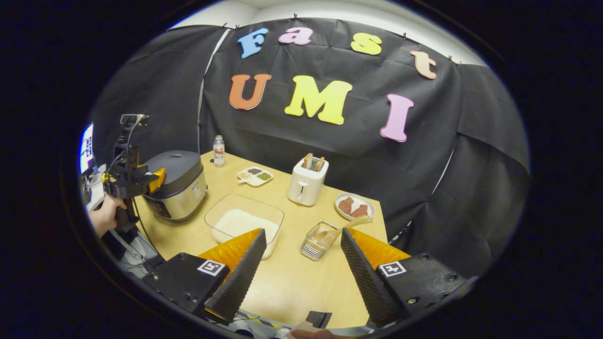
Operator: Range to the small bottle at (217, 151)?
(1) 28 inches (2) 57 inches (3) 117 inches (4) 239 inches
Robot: (1)
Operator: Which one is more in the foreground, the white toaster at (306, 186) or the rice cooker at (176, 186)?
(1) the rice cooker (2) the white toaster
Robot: (1)
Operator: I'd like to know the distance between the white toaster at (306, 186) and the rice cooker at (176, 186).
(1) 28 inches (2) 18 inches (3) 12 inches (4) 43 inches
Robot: (2)
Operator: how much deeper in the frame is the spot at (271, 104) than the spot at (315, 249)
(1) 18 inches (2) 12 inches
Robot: (1)
